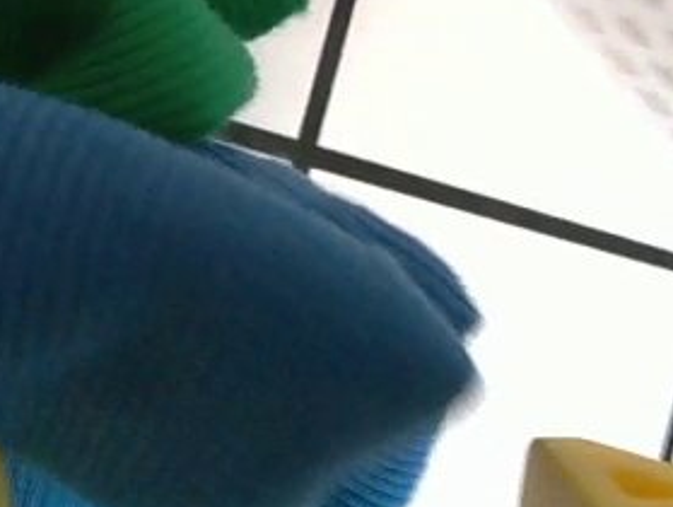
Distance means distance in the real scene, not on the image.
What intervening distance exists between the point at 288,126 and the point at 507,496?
8.8cm

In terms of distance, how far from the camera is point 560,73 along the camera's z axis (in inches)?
7.43

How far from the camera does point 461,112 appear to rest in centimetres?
18.1

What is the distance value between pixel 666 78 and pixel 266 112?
0.224ft

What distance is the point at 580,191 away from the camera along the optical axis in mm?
196

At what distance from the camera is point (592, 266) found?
0.20 metres

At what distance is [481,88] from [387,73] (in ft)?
0.07

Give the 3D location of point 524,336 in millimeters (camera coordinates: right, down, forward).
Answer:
(37, 16, 196)

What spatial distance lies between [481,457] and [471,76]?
0.07 metres

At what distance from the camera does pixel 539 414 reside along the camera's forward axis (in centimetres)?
20.0

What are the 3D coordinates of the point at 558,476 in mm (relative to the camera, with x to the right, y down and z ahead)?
(19, 19, 90)

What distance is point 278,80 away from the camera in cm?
16.4

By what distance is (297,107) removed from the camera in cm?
16.7

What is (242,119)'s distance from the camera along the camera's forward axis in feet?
0.53

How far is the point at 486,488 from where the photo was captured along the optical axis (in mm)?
198

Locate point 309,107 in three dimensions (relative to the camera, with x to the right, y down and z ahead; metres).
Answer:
(-0.005, -0.026, 0.168)
